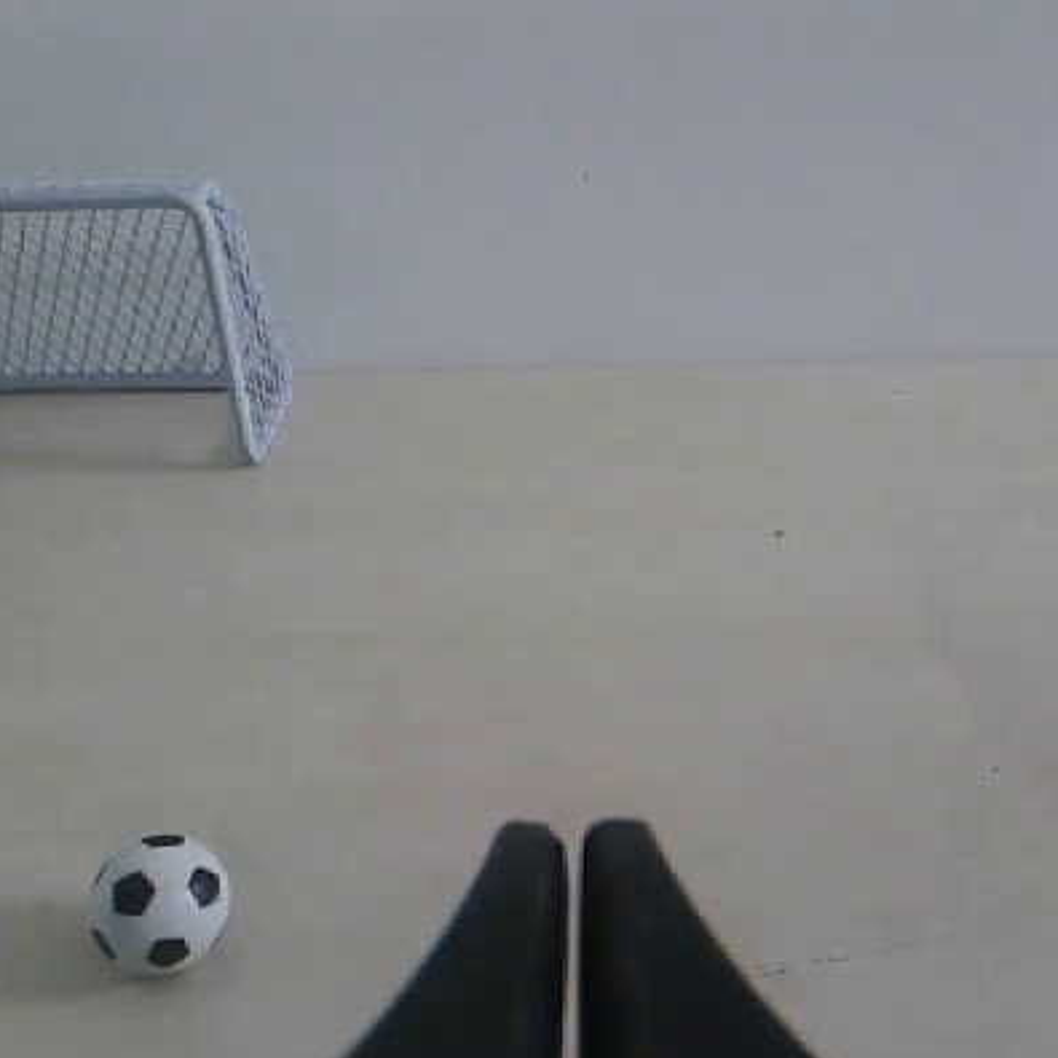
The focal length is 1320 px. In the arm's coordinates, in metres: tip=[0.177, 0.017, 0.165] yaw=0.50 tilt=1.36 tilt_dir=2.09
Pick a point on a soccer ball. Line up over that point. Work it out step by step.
Soccer ball: at (159, 895)
Spot straight below the gripper: below the picture
Gap right in the picture ≈ -0.115 m
Gap up in the picture ≈ 0.155 m
Picture right, in the arm's axes = (cos(yaw), sin(yaw)) = (cos(0.50), sin(0.50)) = (0.878, 0.479)
Picture up, in the arm's axes = (-sin(yaw), cos(yaw)) = (-0.479, 0.878)
Move = gap right × picture right + gap up × picture up = -0.115 × (0.878, 0.479) + 0.155 × (-0.479, 0.878) = (-0.175, 0.081) m
Goal = tip + move = (0.177, 0.017) + (-0.175, 0.081) = (0.002, 0.098) m
Length of the move = √((-0.175)² + 0.081²) = 0.193 m
Lined up to begin with (within 0.02 m)? 0.193 ≥ 0.02, so no
